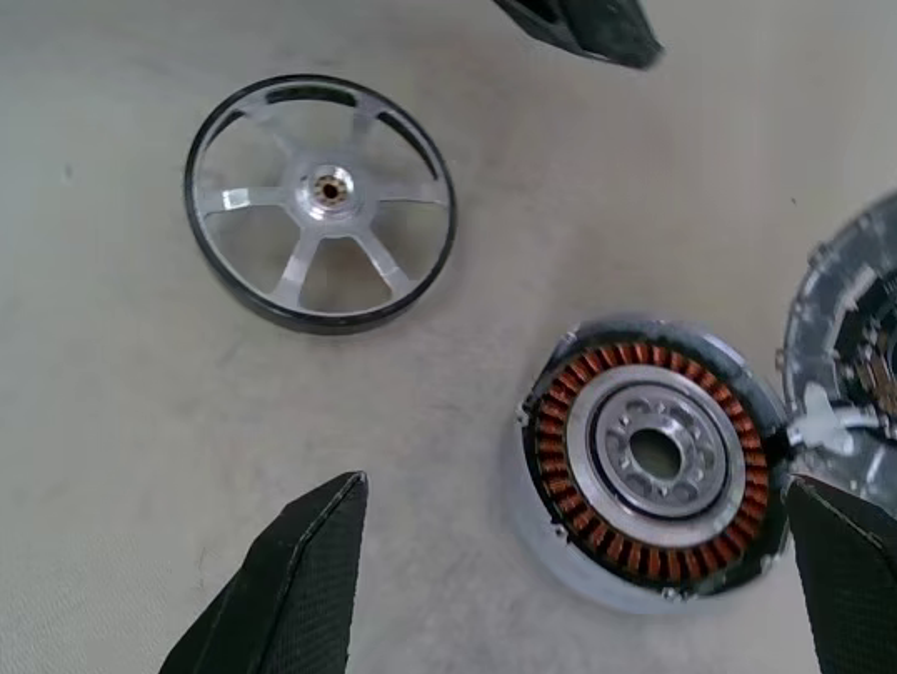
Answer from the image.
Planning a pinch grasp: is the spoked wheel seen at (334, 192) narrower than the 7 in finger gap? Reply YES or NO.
YES

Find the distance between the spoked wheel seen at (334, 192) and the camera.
Maybe 8.4 in.

